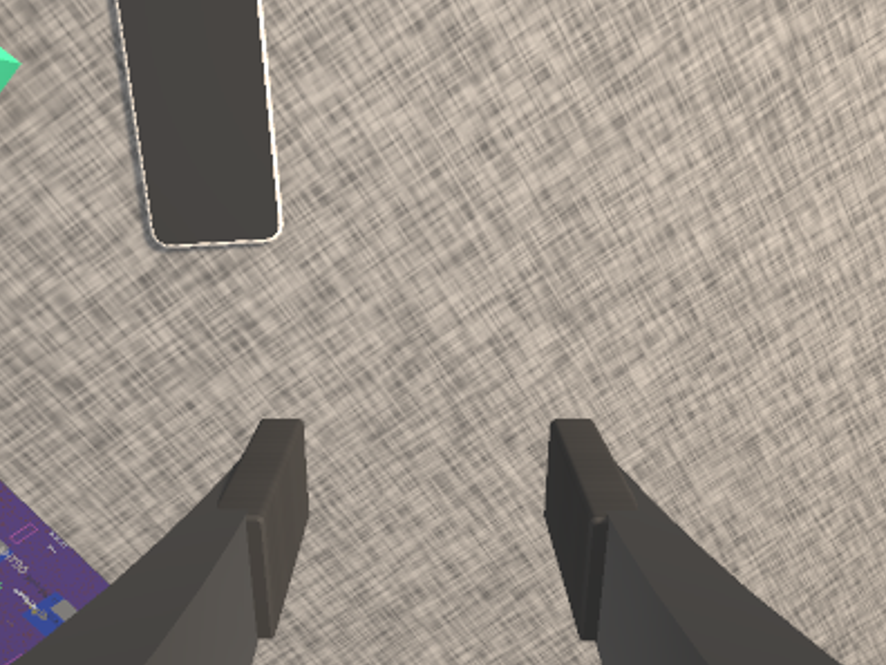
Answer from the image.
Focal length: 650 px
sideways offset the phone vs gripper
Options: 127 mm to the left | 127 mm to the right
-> 127 mm to the left
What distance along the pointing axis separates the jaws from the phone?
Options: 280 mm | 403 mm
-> 280 mm
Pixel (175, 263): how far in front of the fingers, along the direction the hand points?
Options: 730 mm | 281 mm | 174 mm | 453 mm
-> 281 mm
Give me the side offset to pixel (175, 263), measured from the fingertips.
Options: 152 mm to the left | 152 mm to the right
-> 152 mm to the left
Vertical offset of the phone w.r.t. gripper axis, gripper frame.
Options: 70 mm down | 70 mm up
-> 70 mm up
